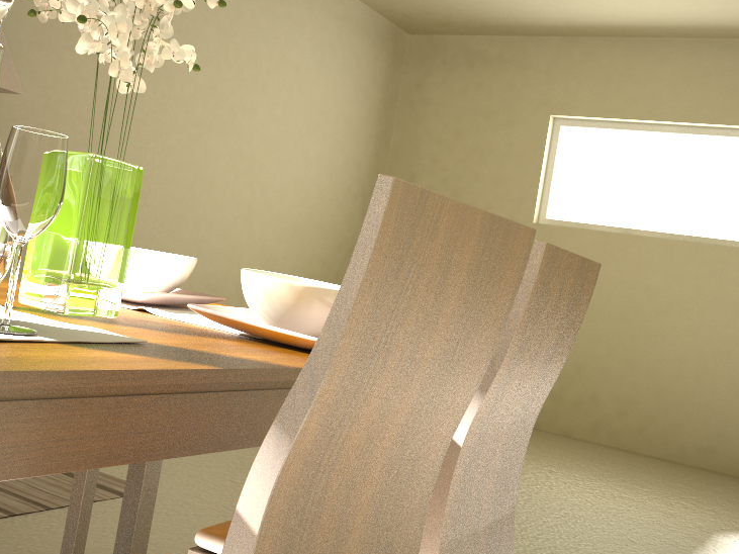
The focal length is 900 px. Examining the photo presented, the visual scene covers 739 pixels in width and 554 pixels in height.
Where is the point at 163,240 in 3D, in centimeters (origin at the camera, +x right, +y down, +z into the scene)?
(-123, -22, 542)

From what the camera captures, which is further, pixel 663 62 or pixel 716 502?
pixel 663 62

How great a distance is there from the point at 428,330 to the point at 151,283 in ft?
3.28

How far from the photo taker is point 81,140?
4.79 meters

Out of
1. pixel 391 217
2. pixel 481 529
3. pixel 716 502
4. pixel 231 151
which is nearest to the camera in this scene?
pixel 391 217

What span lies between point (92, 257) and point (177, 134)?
4.13 m

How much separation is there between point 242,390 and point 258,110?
507 cm

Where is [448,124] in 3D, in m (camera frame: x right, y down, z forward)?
(0.64, -1.24, 7.26)

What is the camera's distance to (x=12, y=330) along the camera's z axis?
103 centimetres

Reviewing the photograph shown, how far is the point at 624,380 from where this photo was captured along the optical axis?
20.9 ft

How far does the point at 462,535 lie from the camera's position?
1398 mm

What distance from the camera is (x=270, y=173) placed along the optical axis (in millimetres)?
6198

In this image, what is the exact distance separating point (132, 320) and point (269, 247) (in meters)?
4.85

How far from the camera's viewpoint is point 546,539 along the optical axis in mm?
3617

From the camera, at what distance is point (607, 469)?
5.47m

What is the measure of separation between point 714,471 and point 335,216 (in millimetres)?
3283

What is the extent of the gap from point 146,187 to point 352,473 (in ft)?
14.9

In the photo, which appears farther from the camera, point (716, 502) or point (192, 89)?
point (192, 89)

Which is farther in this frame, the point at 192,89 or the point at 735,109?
the point at 735,109

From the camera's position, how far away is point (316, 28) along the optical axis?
21.0ft

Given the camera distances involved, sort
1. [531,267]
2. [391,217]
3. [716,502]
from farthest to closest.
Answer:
[716,502] > [531,267] > [391,217]

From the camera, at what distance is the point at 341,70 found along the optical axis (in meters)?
6.74

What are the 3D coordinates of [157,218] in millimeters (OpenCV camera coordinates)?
(-1256, -346, 5352)
